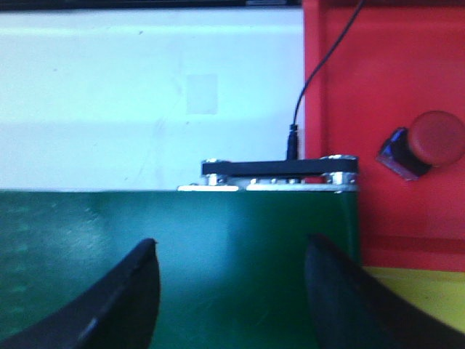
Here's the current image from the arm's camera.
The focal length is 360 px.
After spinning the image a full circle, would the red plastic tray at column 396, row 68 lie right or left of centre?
right
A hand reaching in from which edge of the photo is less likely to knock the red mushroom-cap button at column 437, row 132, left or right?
left
